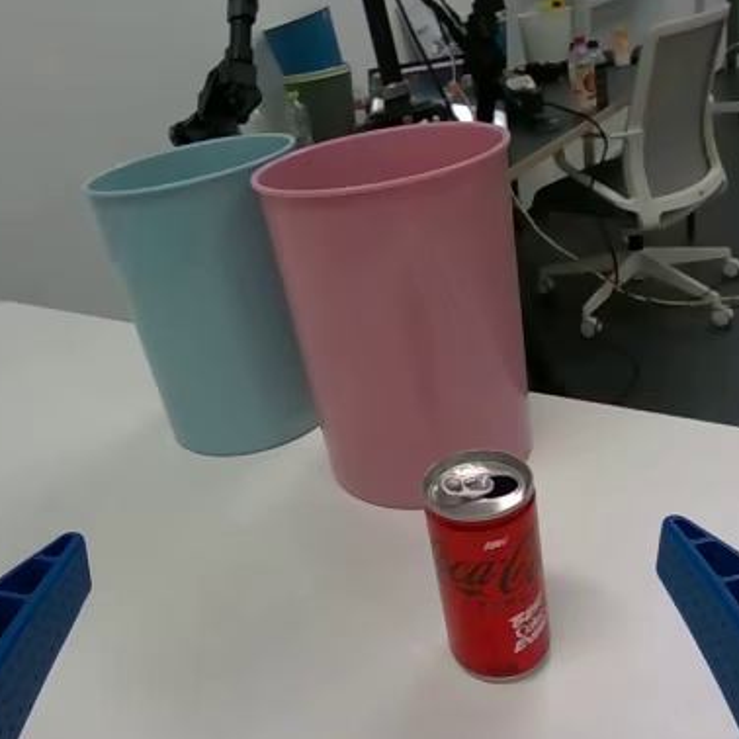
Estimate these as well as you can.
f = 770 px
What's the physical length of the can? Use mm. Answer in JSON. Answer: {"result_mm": 113}
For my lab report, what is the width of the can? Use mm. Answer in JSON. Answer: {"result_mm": 49}
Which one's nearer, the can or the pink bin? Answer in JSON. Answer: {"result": "can"}
